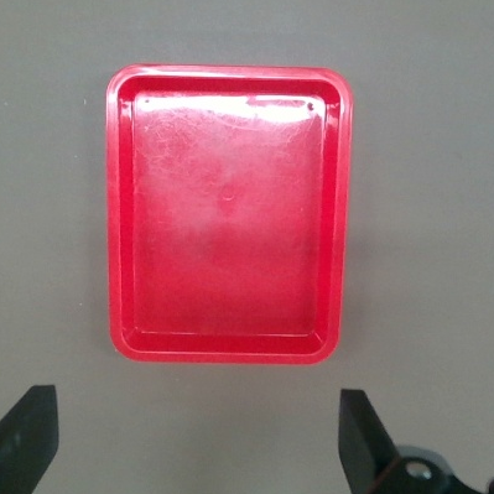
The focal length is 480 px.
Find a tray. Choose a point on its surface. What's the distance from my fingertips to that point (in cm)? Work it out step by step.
Where the fingertips would meet: pixel (203, 399), depth ≈ 16.4 cm
Tray: pixel (229, 155), depth ≈ 55.1 cm
Ahead = object depth - fingertip depth = 55.1 - 16.4 = 38.7 cm
Right of the fingertips ≈ 0.5 cm
Down from the fingertips ≈ -13.9 cm
Straight-line distance = sqrt(ahead^2 + right^2 + down^2) = sqrt(38.7^2 + 0.5^2 + (-13.9)^2) = 41.1 cm
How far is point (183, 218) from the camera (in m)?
0.561
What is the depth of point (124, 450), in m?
0.605
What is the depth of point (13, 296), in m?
0.576
